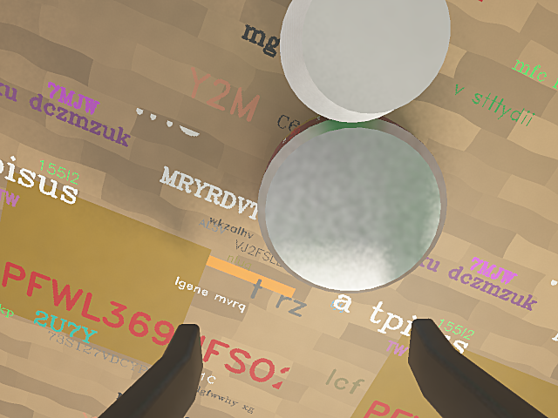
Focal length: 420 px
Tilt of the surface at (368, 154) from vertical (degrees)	90
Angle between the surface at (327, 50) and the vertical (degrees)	90
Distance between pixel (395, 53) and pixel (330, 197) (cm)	10.0
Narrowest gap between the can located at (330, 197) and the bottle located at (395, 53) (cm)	0.4
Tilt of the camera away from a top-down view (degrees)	20
